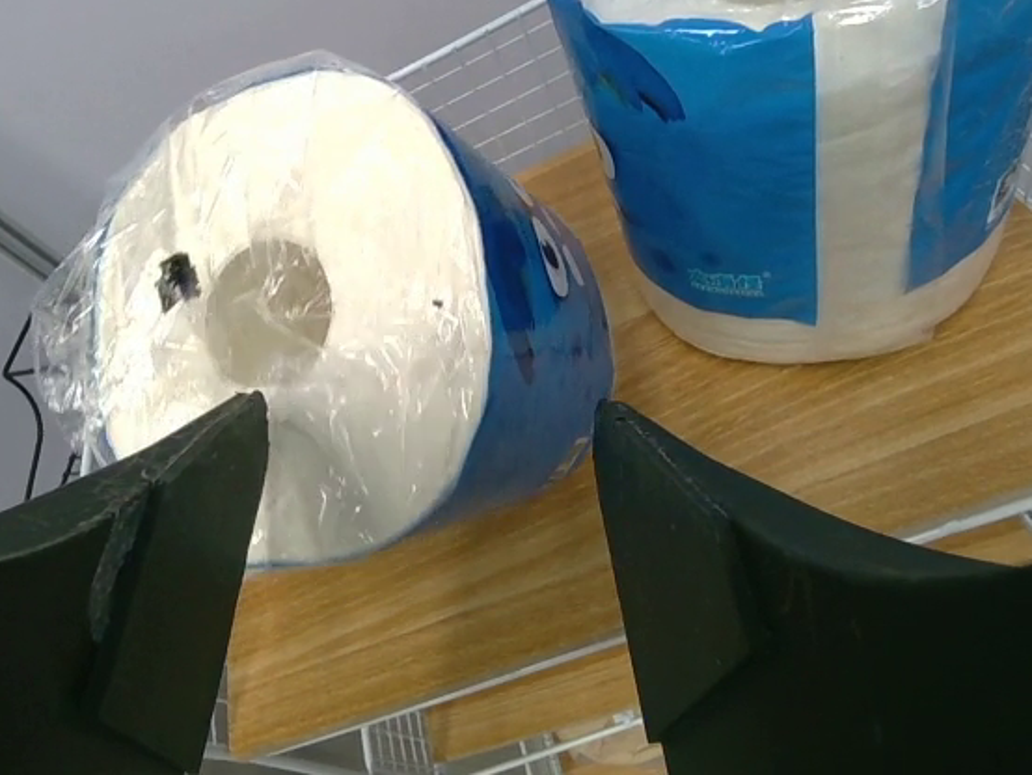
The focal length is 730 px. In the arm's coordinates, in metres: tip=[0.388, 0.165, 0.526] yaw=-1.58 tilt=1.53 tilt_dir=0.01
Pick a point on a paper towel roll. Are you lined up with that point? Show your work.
Paper towel roll: at (790, 47)
Spot straight below the gripper: (425, 414)
Error right in the picture: about 0.084 m
Error up in the picture: about 0.044 m
Picture right, in the arm's axes = (cos(yaw), sin(yaw)) = (cos(-1.58), sin(-1.58)) = (-0.009, -1.000)
Picture up, in the arm's axes = (-sin(yaw), cos(yaw)) = (1.000, -0.009)
Move = error right * picture right + error up * picture up = 0.084 * (-0.009, -1.000) + 0.044 * (1.000, -0.009) = (0.043, -0.084) m
Target = tip + move = (0.388, 0.165) + (0.043, -0.084) = (0.431, 0.081) m
Length of the move = sqrt(0.043^2 + (-0.084)^2) = 0.094 m
Lined up (within 0.02 m)? 0.094 >= 0.02, so no
